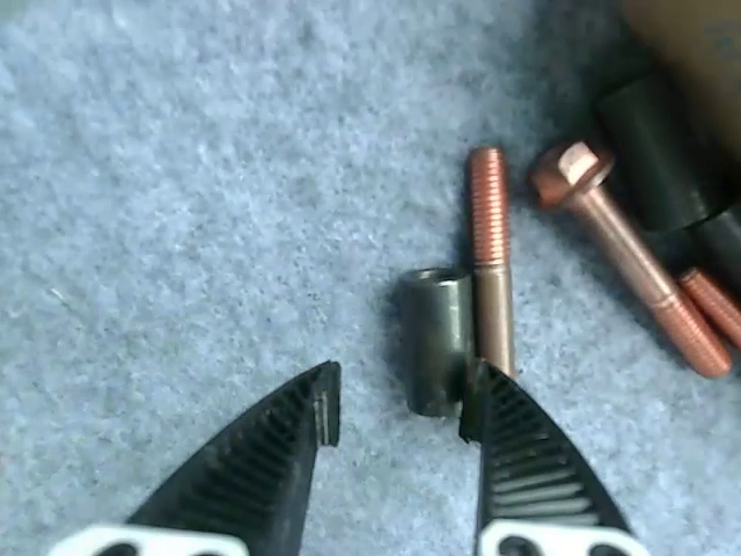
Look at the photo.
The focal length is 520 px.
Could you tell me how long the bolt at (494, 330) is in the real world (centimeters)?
I'd put the bolt at (494, 330) at 5.4 cm.

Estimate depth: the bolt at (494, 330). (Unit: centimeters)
12.8 cm or so.

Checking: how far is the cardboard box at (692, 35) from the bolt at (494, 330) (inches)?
Around 2.9 in, point to point.

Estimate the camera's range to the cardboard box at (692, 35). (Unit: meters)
That's 0.104 m.

